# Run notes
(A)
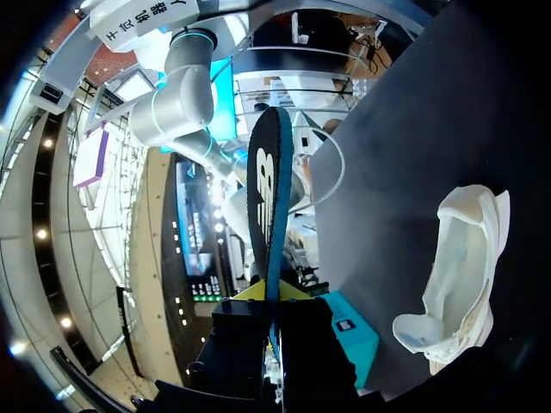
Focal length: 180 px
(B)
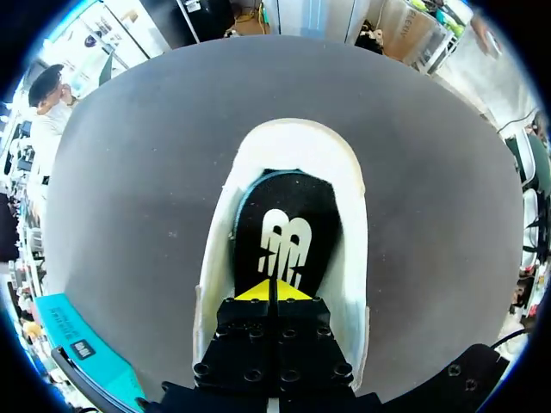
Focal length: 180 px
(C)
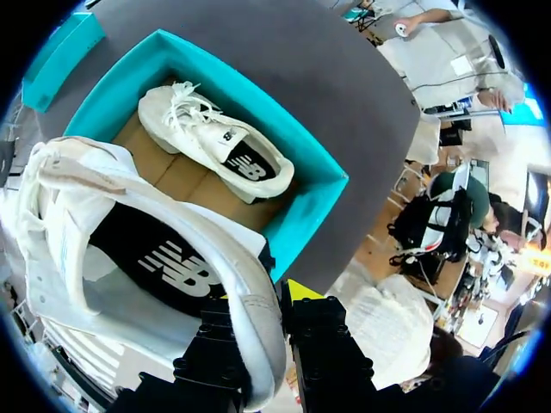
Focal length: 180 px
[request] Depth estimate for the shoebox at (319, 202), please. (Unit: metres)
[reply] 0.24
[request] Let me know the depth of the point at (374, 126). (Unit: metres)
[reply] 0.41
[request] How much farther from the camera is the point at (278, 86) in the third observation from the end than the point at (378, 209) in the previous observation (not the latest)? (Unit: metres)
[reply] 1.88
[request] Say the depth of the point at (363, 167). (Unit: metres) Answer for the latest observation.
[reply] 0.41
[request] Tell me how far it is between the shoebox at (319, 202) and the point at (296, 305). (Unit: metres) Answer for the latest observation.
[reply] 0.18
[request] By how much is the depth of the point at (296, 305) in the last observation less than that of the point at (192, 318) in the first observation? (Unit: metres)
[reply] 5.73
